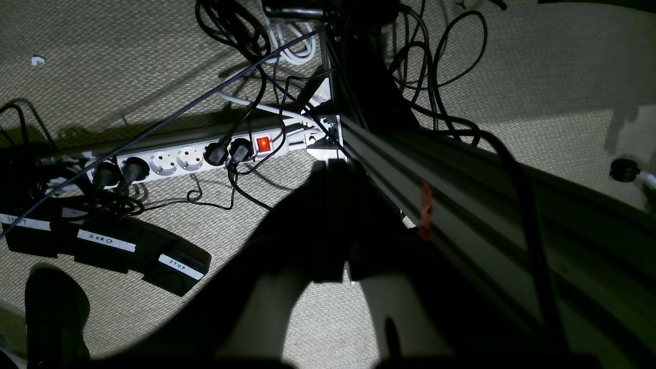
Give me the depth of point (553, 143). The z-distance from the camera to point (553, 143) is 71.6 centimeters.
Give me the depth of the white power strip at (189, 156). The z-distance from the camera to the white power strip at (189, 156) is 49.1 centimeters.
Give me the depth of point (164, 207). The z-distance from the camera to point (164, 207) is 59.8 centimeters.
Give me the depth of point (119, 163). The z-distance from the camera to point (119, 163) is 47.8 centimeters.
Give me the depth of point (142, 115). The z-distance from the camera to point (142, 115) is 53.0 centimeters.
Give me the depth of point (197, 173). The z-distance from the camera to point (197, 173) is 58.0 centimeters.
Say the depth of point (553, 124). The camera depth at point (553, 124) is 69.3 centimeters.
What distance separates the white power strip at (189, 156) from point (553, 143)? In the real scene, the white power strip at (189, 156) and point (553, 143) are separated by 85.7 centimeters, point to point.
